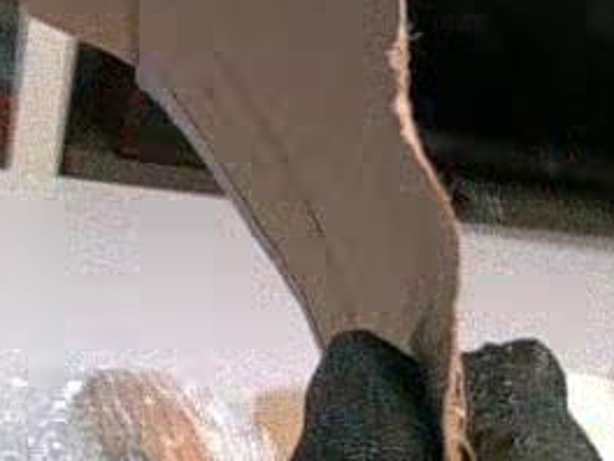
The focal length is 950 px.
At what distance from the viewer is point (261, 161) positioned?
142 millimetres

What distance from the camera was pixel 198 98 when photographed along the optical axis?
0.160 metres

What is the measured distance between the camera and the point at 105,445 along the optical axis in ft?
1.230

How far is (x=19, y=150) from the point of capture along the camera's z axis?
1208 mm

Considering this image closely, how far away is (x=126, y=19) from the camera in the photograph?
179 mm

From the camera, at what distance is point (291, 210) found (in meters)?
0.135

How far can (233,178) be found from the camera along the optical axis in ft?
0.513

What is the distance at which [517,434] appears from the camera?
0.072 metres
